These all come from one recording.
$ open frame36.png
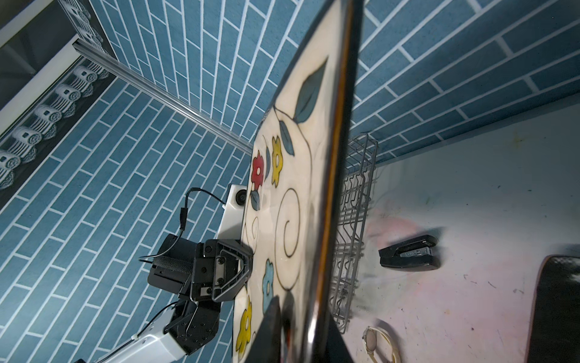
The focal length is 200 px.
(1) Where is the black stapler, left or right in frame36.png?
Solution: right
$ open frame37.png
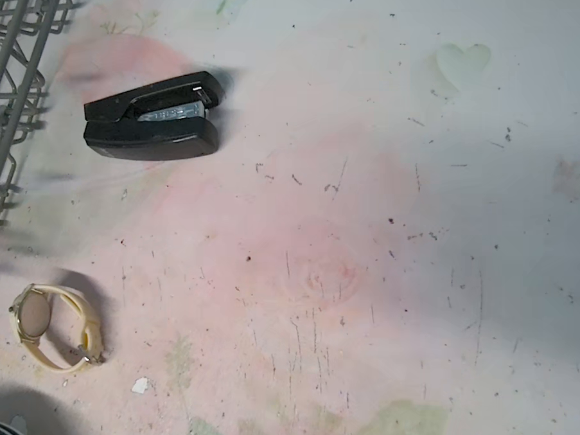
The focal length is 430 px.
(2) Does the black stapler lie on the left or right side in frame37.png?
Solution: left
